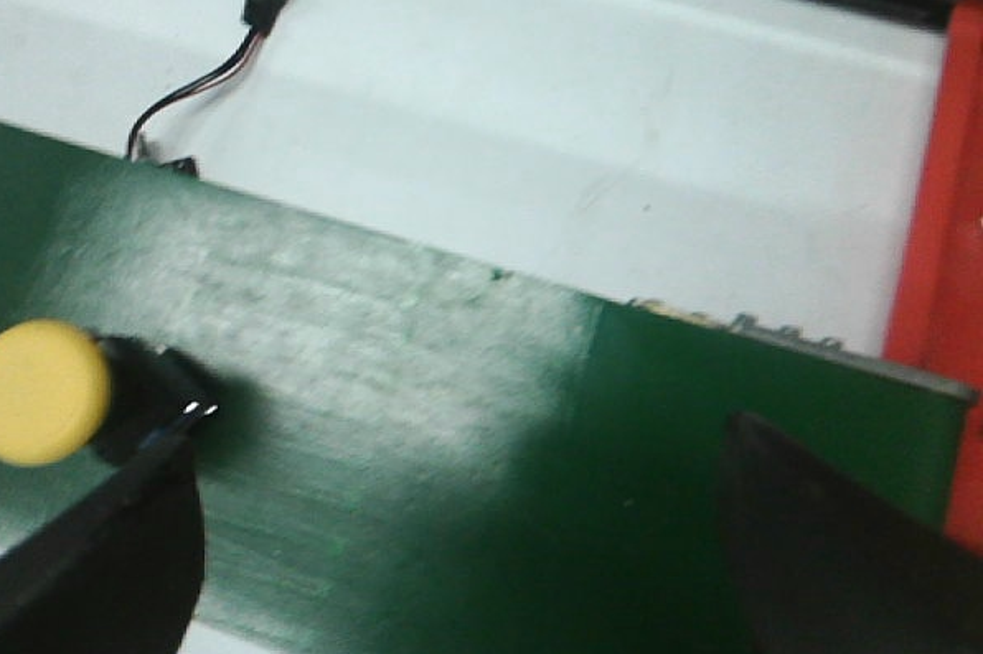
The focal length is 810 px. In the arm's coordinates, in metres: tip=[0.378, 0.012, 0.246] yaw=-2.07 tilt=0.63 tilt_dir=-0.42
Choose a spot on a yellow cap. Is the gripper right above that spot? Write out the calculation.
Yellow cap: at (38, 381)
Spot straight below the gripper: (497, 491)
Offset right in the image ≈ -0.115 m
Offset up in the image ≈ 0.029 m
Image right, in the arm's axes = (cos(yaw), sin(yaw)) = (cos(-2.07), sin(-2.07)) = (-0.479, -0.878)
Image up, in the arm's axes = (-sin(yaw), cos(yaw)) = (0.878, -0.479)
Move = offset right × image right + offset up × image up = -0.115 × (-0.479, -0.878) + 0.029 × (0.878, -0.479) = (0.081, 0.087) m
Goal = tip + move = (0.378, 0.012) + (0.081, 0.087) = (0.459, 0.099) m
Distance to move = √(0.081² + 0.087²) = 0.119 m
Lined up (within 0.02 m)? 0.119 ≥ 0.02, so no
